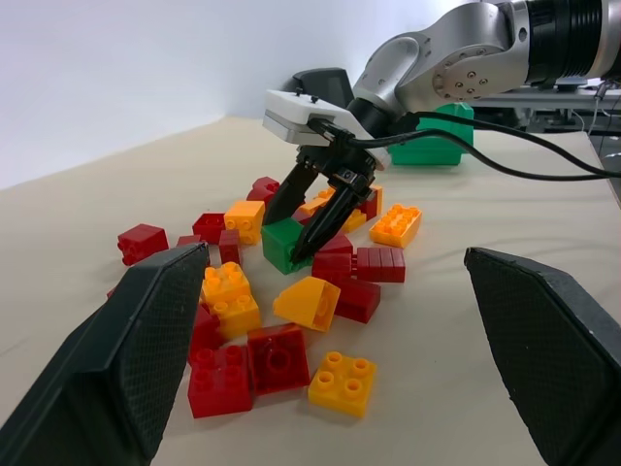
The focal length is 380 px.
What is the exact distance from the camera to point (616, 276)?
0.29 metres

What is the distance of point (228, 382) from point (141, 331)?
0.15 m

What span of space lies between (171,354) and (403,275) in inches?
9.58

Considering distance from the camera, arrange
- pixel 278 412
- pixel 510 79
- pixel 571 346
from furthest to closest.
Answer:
pixel 510 79 > pixel 278 412 > pixel 571 346

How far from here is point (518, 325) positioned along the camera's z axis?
0.257ft

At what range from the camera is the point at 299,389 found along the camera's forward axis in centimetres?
22.0

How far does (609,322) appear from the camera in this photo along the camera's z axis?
0.210ft

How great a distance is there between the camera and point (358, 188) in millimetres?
291

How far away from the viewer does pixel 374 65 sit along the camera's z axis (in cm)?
30.0

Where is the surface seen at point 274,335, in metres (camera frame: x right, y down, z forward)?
(-0.020, 0.056, 0.211)

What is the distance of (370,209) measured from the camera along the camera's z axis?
39.3cm

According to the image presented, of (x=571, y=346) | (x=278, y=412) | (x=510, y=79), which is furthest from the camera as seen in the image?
(x=510, y=79)

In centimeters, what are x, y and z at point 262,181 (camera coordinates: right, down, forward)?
(-5.5, -6.2, 44.2)

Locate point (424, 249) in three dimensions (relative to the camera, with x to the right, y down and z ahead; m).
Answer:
(0.104, 0.014, 0.347)

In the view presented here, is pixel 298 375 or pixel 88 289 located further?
pixel 88 289

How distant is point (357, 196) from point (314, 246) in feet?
0.17

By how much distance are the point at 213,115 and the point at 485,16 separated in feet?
2.35

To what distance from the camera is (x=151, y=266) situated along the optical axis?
77mm

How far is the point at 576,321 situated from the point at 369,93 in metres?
0.27

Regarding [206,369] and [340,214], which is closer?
[206,369]

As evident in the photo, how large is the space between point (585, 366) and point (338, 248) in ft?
0.82

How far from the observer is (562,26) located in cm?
24.4

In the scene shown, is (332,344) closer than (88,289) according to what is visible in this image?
Yes
